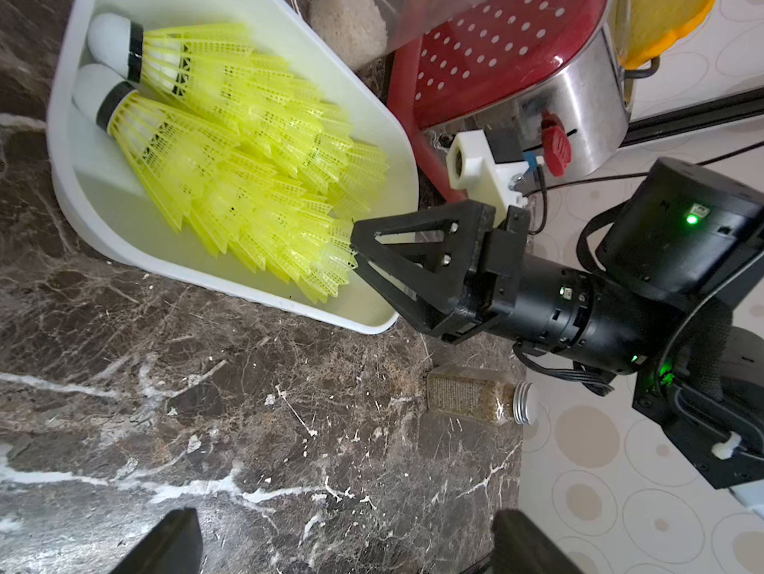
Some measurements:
Operator: Sideways distance, fingertips to the white storage box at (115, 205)?
Robot: Left 12.6 centimeters
Operator: Distance the end effector must still advance to come level with the white storage box?
Robot: 14.8 centimeters
Operator: wrist view, how much up or down to line the jaws with the white storage box?
Robot: Up 4.3 centimeters
